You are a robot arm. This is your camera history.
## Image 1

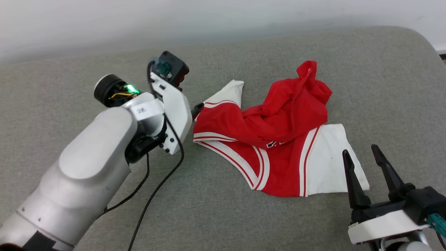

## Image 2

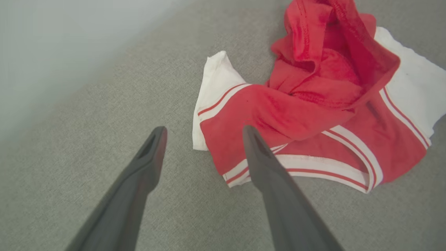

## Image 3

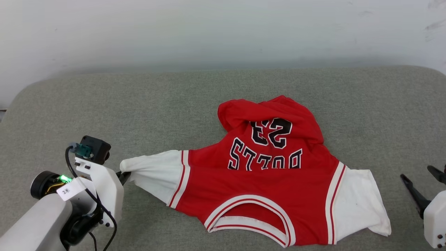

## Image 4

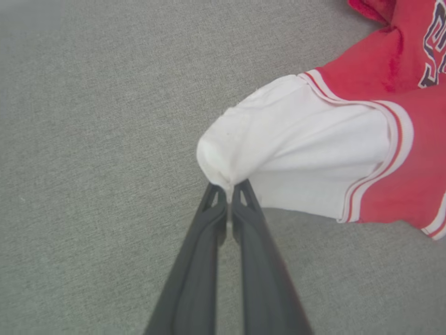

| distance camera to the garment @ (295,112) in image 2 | 0.181 m |
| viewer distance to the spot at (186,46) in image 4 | 0.225 m |
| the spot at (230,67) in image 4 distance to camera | 0.214 m |
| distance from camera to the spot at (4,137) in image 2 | 0.364 m |
